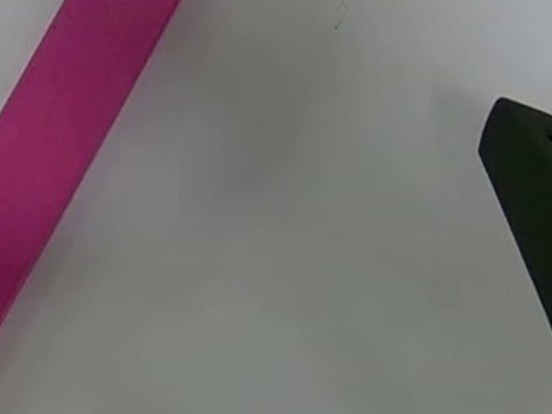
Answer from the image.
Operator: please estimate depth for the spot at column 63, row 17
Robot: about 150 mm
Operator: distance from camera to the spot at column 498, row 279?
Robot: about 167 mm
Operator: Distance of the spot at column 477, row 183 relative to the spot at column 305, row 97?
Robot: about 34 mm
Operator: I'd like the distance from the camera to the spot at column 311, row 177.
Robot: about 163 mm
Operator: From where this photo was taken, how far away is the spot at column 477, row 183?
Robot: about 168 mm
Operator: Where along the depth axis is the spot at column 520, row 400, counting from the camera?
Robot: about 165 mm
Operator: Looking at this photo, what's the depth of the spot at column 305, row 97?
Robot: about 165 mm
